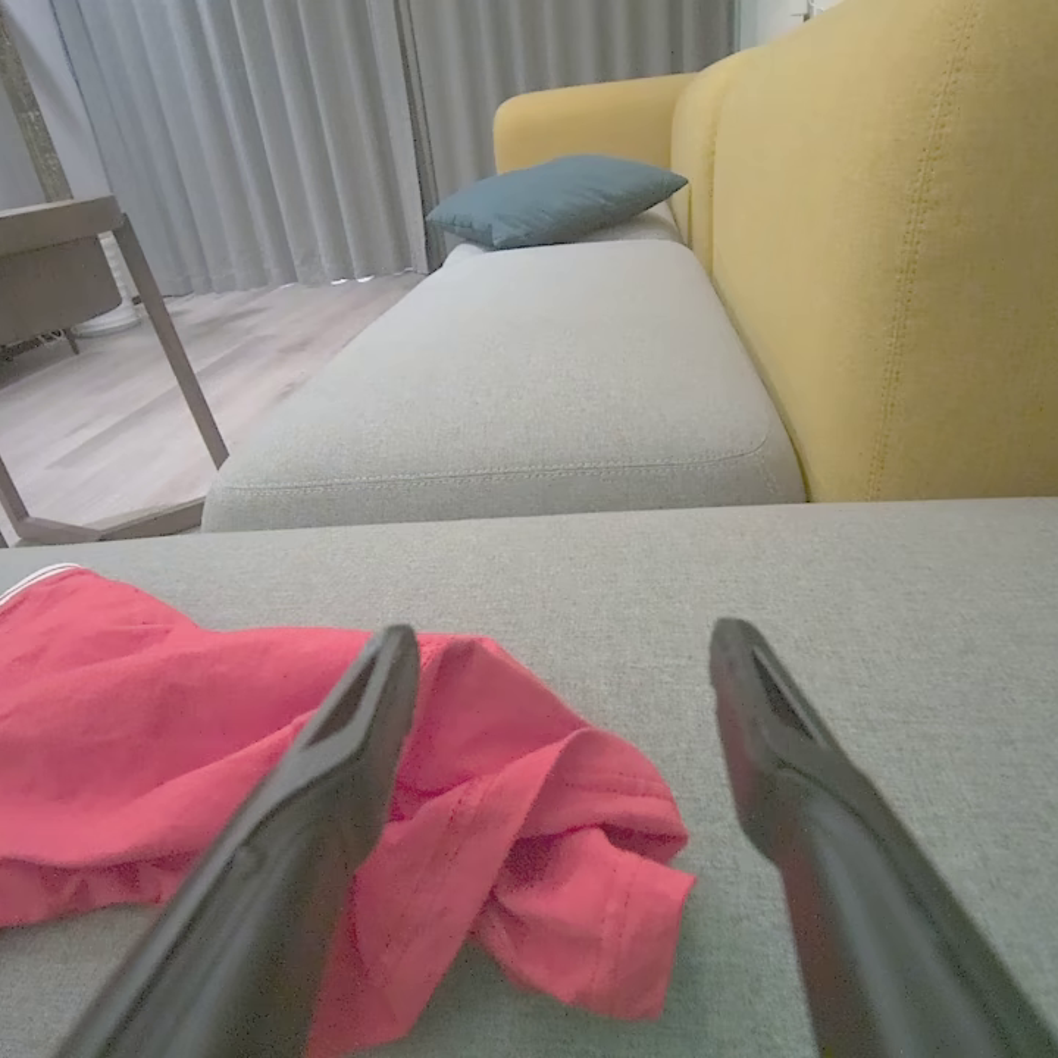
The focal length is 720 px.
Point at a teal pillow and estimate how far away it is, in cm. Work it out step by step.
Position in the image: (582, 193)
Endpoints: (446, 232), (666, 170)
Apparent size = √((666 − 446)² + (232 − 170)²) = 229 px
Actual size ≈ 52.8 cm
Distance from the camera = focal length × actual size / apparent size = 720 × 52.8 / 229 = 166.0 cm
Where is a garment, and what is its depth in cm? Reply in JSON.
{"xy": [19, 783], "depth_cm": 25.7}
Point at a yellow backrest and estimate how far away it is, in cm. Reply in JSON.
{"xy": [1032, 196], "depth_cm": 42.5}
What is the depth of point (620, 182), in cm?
159.7
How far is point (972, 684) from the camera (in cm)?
28.2
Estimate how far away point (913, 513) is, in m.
0.427
